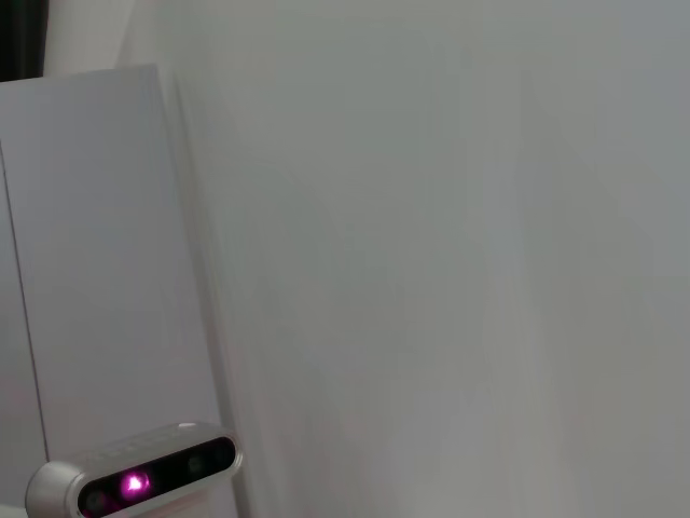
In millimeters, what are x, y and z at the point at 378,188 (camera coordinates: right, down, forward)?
(31, -85, 763)

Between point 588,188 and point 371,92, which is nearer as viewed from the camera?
point 588,188

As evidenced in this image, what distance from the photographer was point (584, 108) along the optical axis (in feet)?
1.71

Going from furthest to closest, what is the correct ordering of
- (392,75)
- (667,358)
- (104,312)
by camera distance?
(104,312)
(392,75)
(667,358)

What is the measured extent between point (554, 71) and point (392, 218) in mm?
266

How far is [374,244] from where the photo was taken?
786mm

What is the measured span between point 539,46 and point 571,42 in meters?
0.03

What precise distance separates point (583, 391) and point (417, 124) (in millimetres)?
312

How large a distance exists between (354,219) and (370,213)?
0.120ft

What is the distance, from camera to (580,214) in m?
0.54

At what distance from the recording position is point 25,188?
1096mm

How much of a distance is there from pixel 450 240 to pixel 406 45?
207 mm

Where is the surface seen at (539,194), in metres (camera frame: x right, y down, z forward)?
(0.164, -0.057, 0.573)

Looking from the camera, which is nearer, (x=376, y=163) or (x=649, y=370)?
(x=649, y=370)

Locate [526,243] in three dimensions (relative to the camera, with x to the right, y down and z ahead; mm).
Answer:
(158, -16, 592)

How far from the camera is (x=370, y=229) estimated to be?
0.79 meters

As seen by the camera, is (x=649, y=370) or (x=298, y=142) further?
(x=298, y=142)

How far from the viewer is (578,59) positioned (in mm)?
517

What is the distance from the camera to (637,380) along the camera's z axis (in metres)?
0.51

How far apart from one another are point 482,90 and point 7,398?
87.1 cm

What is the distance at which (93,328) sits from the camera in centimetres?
111.0

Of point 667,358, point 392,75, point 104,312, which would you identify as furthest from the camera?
point 104,312

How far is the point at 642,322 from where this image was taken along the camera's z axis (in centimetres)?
50.6
